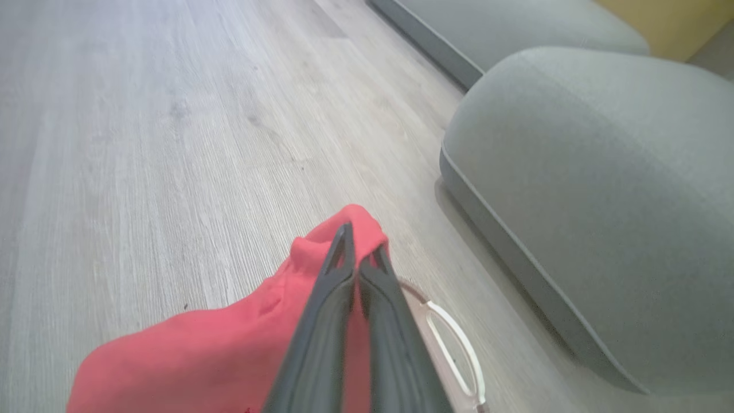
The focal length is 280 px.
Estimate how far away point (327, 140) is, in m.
0.739
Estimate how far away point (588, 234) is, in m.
0.407
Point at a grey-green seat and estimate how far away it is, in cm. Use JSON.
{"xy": [602, 172], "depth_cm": 38.1}
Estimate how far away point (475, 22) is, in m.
0.958
